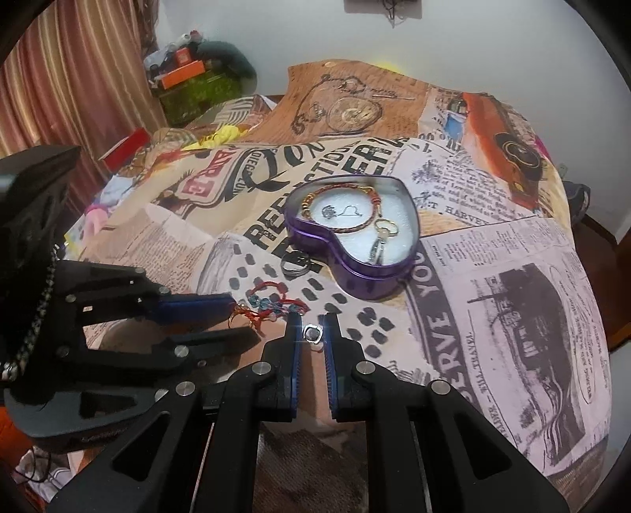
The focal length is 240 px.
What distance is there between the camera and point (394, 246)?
149 millimetres

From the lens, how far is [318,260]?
0.18 meters

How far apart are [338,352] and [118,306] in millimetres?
124

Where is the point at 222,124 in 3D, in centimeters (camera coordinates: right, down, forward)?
(-35.7, -57.4, 87.0)

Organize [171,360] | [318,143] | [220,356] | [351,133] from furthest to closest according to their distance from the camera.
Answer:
[351,133] → [318,143] → [220,356] → [171,360]

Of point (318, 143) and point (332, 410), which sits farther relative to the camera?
point (318, 143)

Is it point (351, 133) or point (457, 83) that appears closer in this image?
point (351, 133)

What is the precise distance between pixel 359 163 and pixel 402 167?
1.97 inches

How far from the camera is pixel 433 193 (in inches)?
8.52

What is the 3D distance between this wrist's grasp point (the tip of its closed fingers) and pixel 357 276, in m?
0.04

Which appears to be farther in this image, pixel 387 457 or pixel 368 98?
pixel 368 98

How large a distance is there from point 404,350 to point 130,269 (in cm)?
18.2

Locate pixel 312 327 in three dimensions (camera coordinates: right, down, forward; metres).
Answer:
(0.003, 0.039, 0.139)

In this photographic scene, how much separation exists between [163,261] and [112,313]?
4.29 inches

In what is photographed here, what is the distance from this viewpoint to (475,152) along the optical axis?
1.267ft

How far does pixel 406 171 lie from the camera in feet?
0.79

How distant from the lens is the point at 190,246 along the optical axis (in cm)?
21.6

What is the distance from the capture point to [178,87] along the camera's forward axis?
1078mm

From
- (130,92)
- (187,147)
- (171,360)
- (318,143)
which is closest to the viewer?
(171,360)

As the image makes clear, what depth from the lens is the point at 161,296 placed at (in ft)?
0.41

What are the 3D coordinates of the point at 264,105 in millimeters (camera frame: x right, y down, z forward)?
(-177, -645, 855)

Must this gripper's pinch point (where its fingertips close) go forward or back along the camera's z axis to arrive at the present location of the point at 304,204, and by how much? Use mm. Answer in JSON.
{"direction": "forward", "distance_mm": 52}

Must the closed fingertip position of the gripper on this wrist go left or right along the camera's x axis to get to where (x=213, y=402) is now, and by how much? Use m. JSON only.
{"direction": "left", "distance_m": 0.031}

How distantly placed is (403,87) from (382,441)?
2.459 ft

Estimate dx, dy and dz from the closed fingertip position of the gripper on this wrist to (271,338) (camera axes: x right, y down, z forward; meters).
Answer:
(-0.022, 0.008, 0.006)

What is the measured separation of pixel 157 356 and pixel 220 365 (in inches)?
1.67

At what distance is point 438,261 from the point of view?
16.8 centimetres
